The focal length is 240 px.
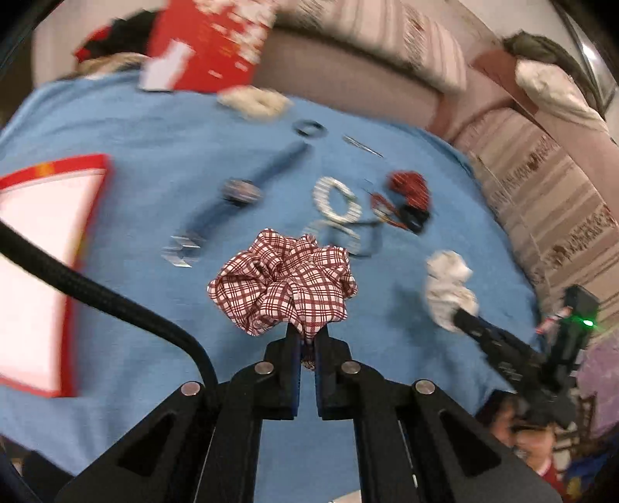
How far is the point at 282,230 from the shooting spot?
25.4 centimetres

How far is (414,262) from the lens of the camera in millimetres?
302

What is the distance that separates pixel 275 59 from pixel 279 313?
1.906ft

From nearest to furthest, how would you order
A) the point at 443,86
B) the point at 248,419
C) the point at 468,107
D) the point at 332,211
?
the point at 248,419 < the point at 332,211 < the point at 443,86 < the point at 468,107

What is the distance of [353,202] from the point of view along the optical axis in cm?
31.9

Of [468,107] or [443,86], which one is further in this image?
[468,107]

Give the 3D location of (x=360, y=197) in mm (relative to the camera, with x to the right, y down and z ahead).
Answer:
(77, -89, 332)

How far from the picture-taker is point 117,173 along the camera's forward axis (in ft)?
0.695

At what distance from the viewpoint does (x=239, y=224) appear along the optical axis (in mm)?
240

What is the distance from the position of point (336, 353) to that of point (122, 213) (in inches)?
9.87

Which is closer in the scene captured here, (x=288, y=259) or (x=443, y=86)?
(x=288, y=259)

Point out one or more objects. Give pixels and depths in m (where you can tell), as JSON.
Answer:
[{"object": "blue cloth", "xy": [136, 155], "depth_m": 0.234}, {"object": "red tray", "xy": [32, 322]}, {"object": "plaid scrunchie", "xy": [281, 281], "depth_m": 0.116}]

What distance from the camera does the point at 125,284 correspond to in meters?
0.165

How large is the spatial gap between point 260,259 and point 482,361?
1.091 feet

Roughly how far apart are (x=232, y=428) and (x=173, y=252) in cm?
19.0

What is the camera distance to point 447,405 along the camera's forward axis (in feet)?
0.179

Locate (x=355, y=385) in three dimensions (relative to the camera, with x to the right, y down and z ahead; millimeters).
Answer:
(16, 42, 70)

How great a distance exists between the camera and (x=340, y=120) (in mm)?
466
